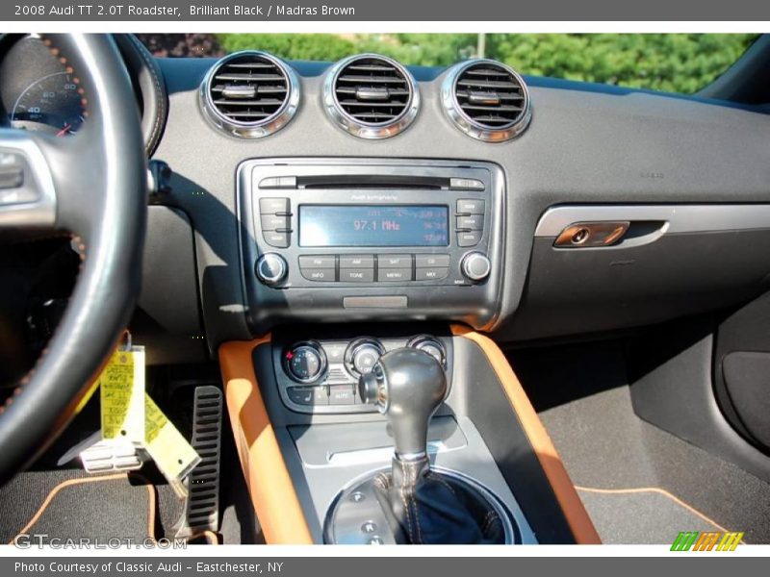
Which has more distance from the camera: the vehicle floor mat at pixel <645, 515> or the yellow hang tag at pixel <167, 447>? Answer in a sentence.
Of the yellow hang tag at pixel <167, 447> and the vehicle floor mat at pixel <645, 515>, the camera is farther from the vehicle floor mat.
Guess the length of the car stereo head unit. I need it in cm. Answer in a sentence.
Judging from the image, the car stereo head unit is about 22.2 cm long.
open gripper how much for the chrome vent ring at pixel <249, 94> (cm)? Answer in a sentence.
The chrome vent ring at pixel <249, 94> is roughly 8.2 cm across.
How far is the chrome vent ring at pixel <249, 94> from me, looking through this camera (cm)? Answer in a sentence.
From the viewpoint of this photo, the chrome vent ring at pixel <249, 94> is 78.4 cm away.
